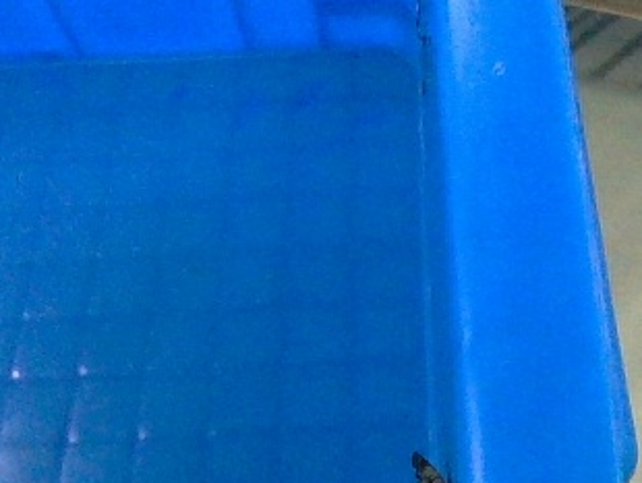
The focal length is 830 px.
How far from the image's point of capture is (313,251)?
0.912 ft

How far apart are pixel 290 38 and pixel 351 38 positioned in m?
0.02

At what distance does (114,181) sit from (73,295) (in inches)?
1.70

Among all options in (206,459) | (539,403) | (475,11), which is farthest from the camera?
(206,459)

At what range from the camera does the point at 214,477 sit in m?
0.24

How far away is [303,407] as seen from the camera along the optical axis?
252 mm

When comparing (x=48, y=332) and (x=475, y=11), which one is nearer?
(x=475, y=11)

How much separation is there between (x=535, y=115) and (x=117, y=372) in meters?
0.20

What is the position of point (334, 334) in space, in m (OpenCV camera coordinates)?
(0.004, 0.030, 0.263)

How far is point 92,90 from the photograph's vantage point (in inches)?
12.56

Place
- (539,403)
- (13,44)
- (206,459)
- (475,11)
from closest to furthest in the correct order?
(539,403)
(475,11)
(206,459)
(13,44)

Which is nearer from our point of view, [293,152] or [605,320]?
[605,320]

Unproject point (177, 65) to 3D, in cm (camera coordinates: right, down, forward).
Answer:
(-5.1, -6.3, 31.6)

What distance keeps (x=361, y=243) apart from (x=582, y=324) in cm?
19.4

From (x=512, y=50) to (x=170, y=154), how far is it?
21.4 centimetres

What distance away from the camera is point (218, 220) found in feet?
0.95

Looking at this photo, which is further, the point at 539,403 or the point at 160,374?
the point at 160,374

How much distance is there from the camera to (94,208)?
0.983 feet

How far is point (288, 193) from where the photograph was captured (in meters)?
0.29

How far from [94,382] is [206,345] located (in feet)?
0.12

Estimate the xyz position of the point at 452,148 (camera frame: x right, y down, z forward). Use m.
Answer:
(0.015, -0.011, 0.097)

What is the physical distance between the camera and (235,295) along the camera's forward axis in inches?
10.84

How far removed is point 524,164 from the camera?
93 millimetres
